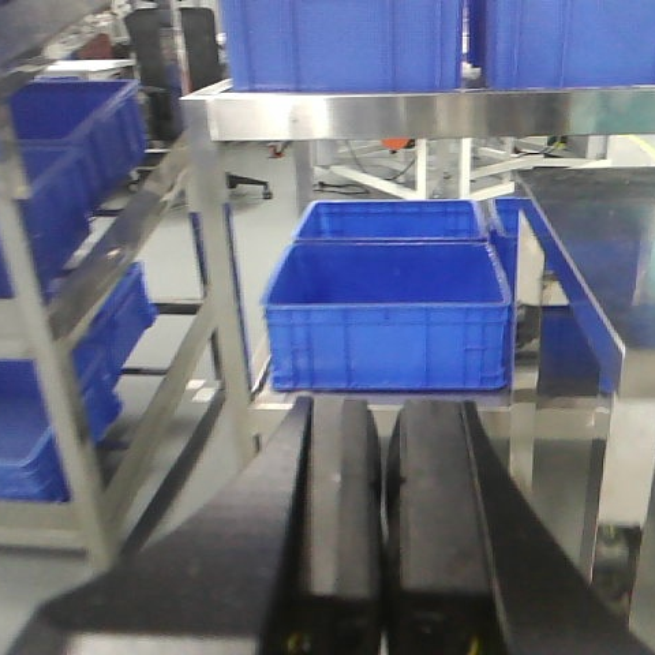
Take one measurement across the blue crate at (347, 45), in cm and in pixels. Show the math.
Actual span ≈ 30.8 cm
Edge pixels: (228, 45), (460, 45)
Span in the image = 460 − 228 = 232 px
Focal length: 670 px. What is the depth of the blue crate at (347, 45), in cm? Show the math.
Distance = focal length × actual span / span in the image = 670 × 30.8 / 232 = 88.9 cm
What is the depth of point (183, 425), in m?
1.695
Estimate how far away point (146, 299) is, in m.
1.649
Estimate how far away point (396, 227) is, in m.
1.677
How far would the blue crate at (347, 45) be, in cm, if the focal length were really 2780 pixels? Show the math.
Distance = focal length × actual span / span in the image = 2780 × 30.8 / 232 = 369.1 cm
